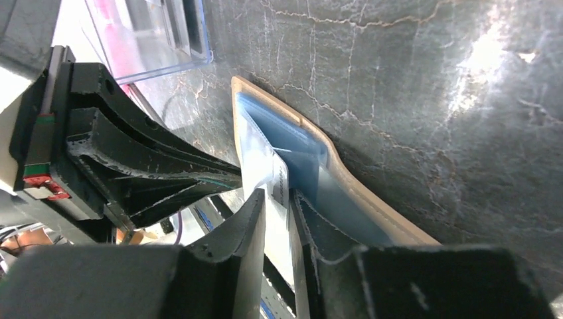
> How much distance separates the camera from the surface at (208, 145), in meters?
0.281 meters.
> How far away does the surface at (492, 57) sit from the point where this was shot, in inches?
2.5 inches.
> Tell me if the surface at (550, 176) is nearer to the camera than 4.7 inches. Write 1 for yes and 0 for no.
1
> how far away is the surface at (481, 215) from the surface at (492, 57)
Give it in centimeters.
4.1 centimeters.
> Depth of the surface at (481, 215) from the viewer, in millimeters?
77 millimeters.
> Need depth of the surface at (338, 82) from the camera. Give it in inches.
4.1 inches.
